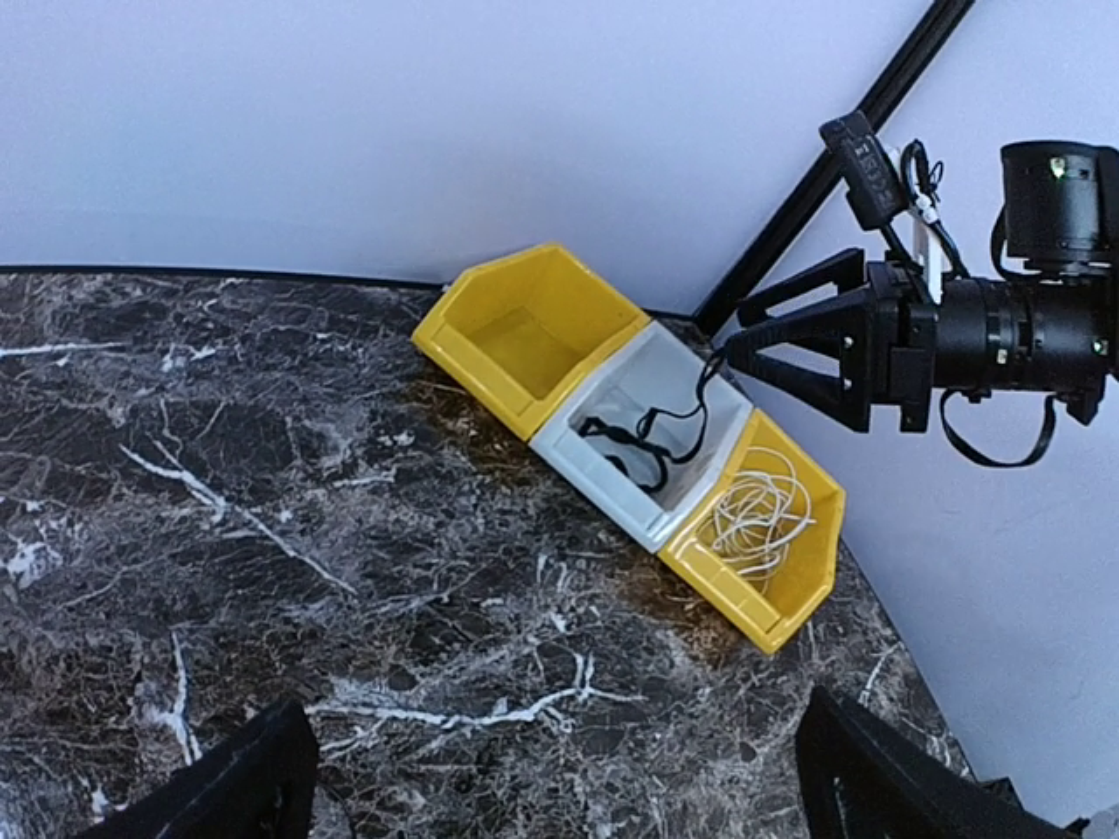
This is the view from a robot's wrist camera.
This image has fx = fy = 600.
Input: Measure how far the yellow bin at (527, 322) and the white bin at (654, 371) are from each other.
Output: 13.1cm
Input: Let's figure out how wide the yellow bin at (527, 322) is.
Output: 12.0cm
Input: How far into the scene is the yellow bin at (527, 322), counting from the camera?
Output: 57.3cm
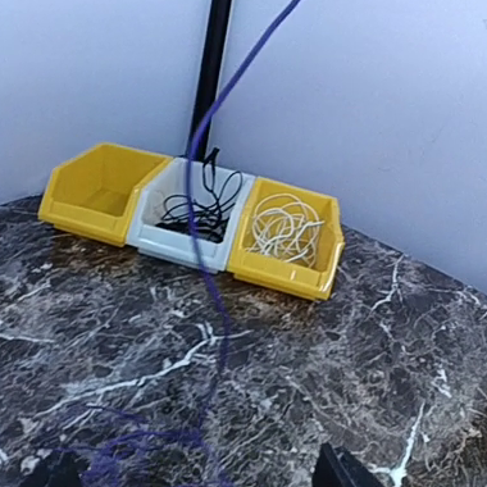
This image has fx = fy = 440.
Input: Measure how far the yellow bin at (310, 283) and the white bin at (168, 245) are from each other.
Output: 16.7cm
Input: How far into the scene is the white bin at (168, 245), counting from the camera?
Output: 50.8cm
